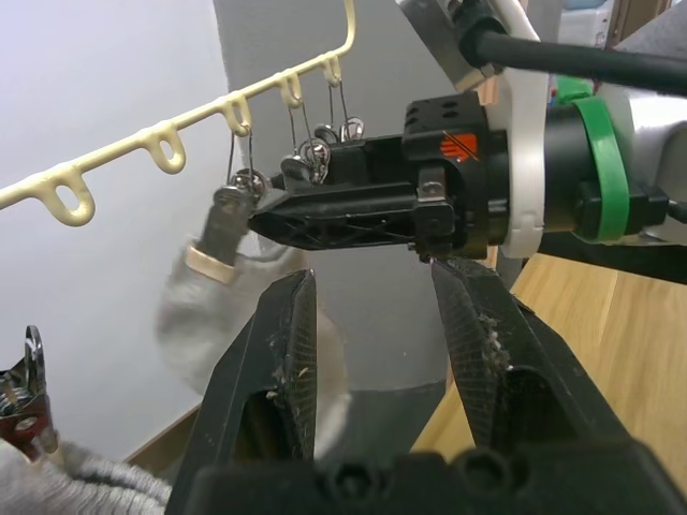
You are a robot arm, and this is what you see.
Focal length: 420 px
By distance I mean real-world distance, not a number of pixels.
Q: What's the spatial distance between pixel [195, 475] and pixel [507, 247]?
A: 12.1 cm
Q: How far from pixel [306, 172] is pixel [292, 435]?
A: 11.3 cm
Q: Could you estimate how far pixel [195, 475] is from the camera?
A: 6.1 cm
